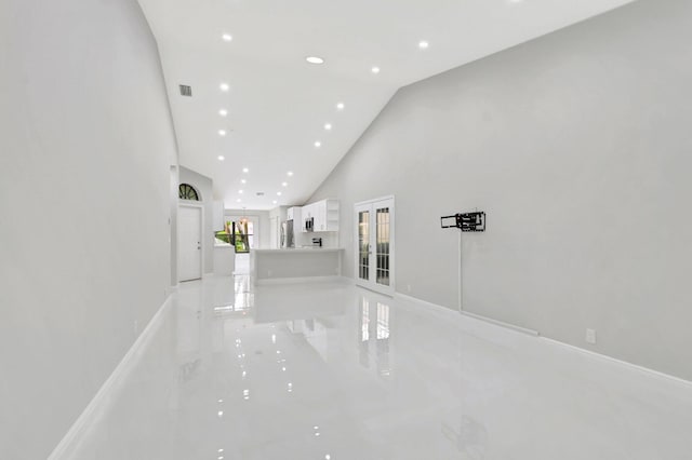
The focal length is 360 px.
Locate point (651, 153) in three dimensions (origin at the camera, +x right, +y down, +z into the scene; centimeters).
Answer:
(260, -65, 306)

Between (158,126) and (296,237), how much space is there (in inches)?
304

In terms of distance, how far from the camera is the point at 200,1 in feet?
12.5

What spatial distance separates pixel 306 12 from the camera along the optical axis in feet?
12.7

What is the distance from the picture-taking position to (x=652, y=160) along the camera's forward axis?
3.05m

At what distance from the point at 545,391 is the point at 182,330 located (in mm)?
3920

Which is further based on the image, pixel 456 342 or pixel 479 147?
pixel 479 147

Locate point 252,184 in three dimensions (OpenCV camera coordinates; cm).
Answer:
(-292, -144, 1125)

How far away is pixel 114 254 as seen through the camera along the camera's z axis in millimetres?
2898

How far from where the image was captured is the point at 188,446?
2.00 m

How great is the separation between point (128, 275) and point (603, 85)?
482 centimetres

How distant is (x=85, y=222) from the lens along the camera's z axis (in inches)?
91.0

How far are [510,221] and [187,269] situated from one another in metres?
7.83

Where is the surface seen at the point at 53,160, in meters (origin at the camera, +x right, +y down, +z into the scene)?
(-1.50, -0.36, 1.85)

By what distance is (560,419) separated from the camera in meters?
2.30

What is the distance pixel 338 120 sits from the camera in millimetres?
7441

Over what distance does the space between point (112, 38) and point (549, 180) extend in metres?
4.33

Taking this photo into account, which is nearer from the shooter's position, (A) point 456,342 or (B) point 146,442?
(B) point 146,442

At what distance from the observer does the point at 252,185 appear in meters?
11.4

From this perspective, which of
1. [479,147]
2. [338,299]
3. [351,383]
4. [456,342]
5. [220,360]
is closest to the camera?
[351,383]

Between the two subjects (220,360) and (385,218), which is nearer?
(220,360)

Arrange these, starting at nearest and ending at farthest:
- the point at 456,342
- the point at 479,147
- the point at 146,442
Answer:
the point at 146,442, the point at 456,342, the point at 479,147

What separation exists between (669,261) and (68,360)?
14.2 feet
